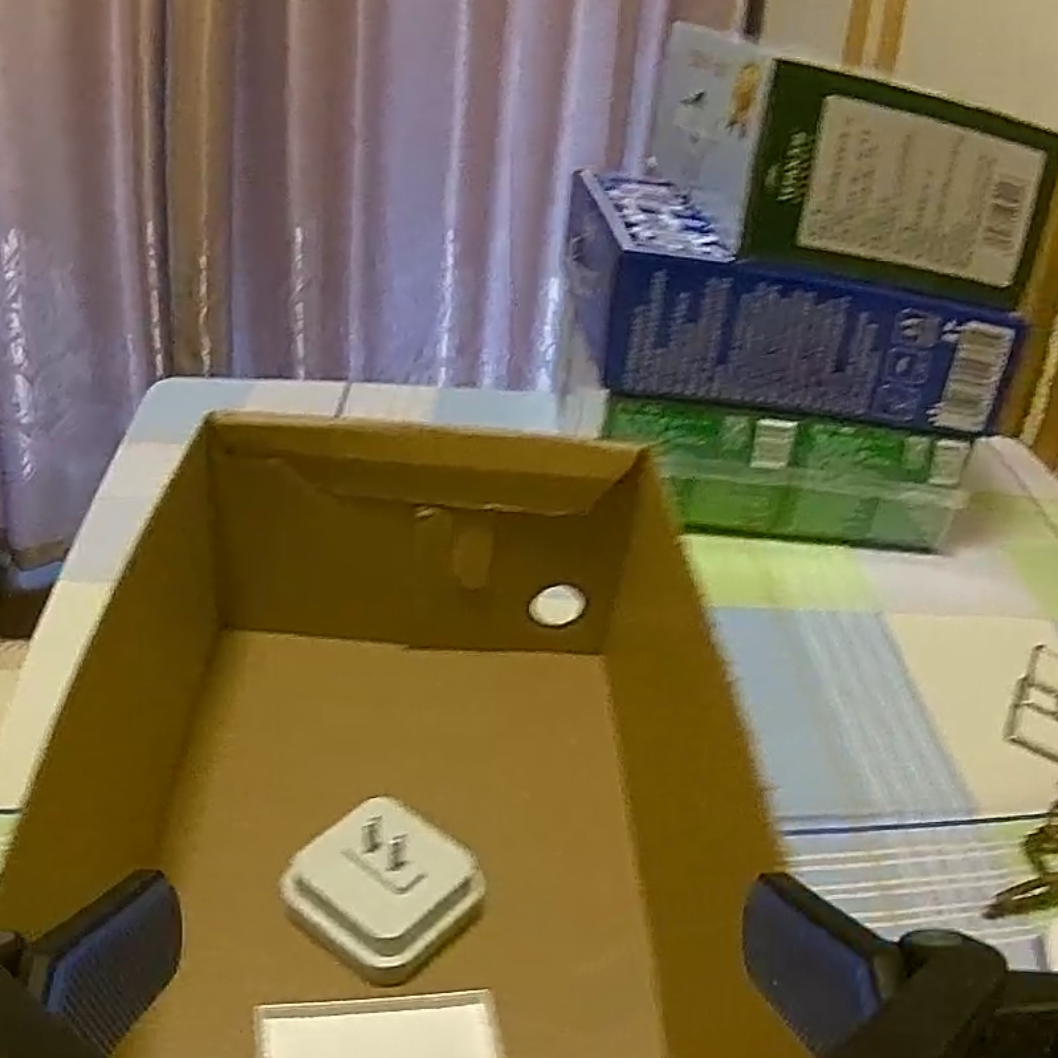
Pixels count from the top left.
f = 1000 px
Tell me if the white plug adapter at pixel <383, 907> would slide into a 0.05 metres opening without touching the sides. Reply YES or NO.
NO.
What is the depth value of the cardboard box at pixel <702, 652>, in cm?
35.8 centimetres.
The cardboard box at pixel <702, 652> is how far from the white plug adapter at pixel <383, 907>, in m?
0.152 metres.
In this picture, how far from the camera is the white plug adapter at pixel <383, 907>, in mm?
364 millimetres.
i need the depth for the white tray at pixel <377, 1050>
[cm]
34.4 centimetres.
